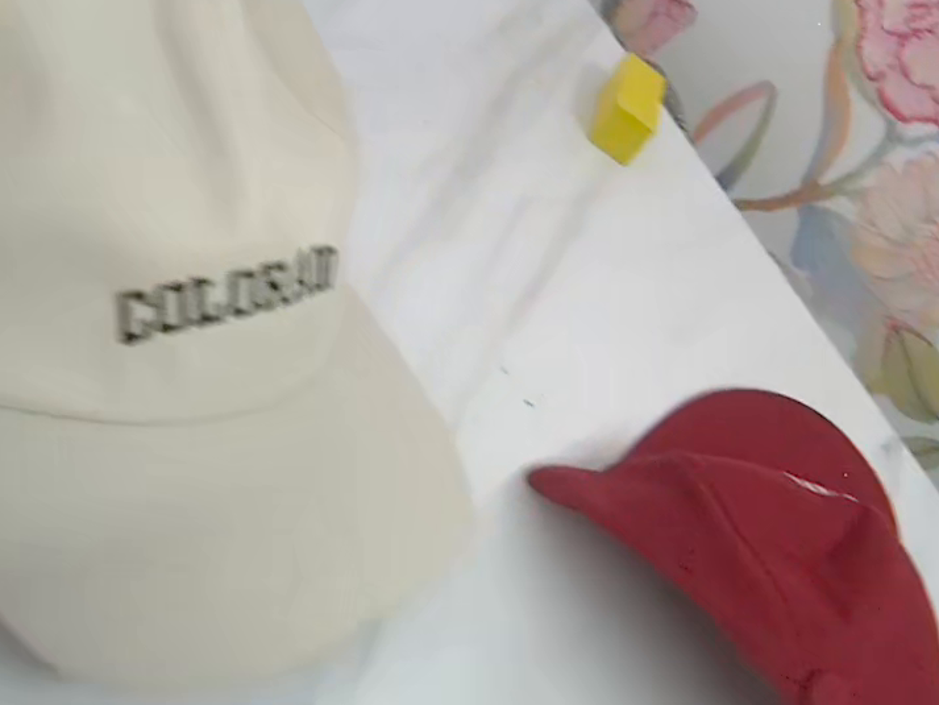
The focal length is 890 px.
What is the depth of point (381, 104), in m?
0.45
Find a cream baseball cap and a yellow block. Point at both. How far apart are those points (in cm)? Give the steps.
Cream baseball cap: pixel (30, 207), depth ~ 22.7 cm
Yellow block: pixel (636, 92), depth ~ 53.5 cm
Offset in the image plane ~ 25.1 cm
Depth offset = 53.5 - 22.7 = 30.8 cm
Total distance = sqrt(offset in the image plane**2 + depth offset**2) = sqrt(25.1**2 + 30.8**2) = 39.7 cm
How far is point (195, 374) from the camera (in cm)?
25.9
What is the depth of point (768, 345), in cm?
53.4
